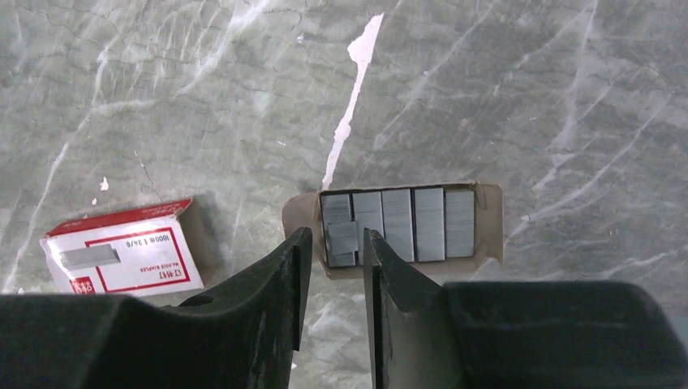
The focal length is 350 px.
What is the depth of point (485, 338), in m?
0.03
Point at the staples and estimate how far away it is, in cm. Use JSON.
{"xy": [429, 225], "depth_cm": 15.9}
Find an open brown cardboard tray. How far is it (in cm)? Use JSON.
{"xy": [488, 231], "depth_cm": 16.2}
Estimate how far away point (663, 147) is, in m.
0.15
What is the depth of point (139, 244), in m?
0.16
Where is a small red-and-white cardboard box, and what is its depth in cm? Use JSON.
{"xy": [122, 258], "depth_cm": 15.8}
